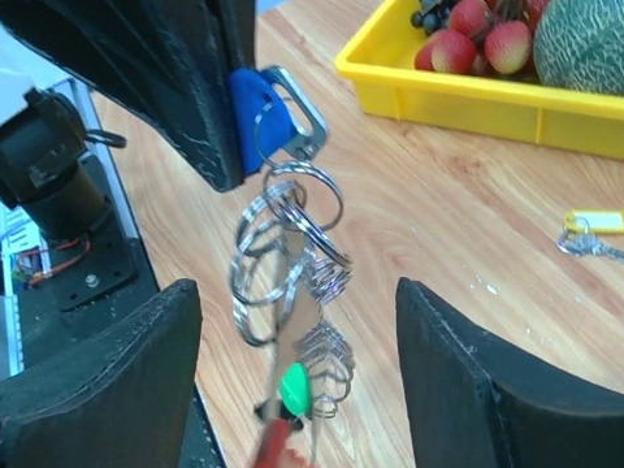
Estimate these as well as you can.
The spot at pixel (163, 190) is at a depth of 54 centimeters.
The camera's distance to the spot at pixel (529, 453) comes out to 6 centimeters.
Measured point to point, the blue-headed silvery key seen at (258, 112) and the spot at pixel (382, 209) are 33 centimeters apart.
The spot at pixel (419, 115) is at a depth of 51 centimeters.
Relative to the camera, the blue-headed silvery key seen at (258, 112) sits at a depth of 14 centimeters.
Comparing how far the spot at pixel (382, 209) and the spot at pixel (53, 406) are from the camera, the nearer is the spot at pixel (53, 406).
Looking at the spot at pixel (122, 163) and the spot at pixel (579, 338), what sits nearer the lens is the spot at pixel (579, 338).
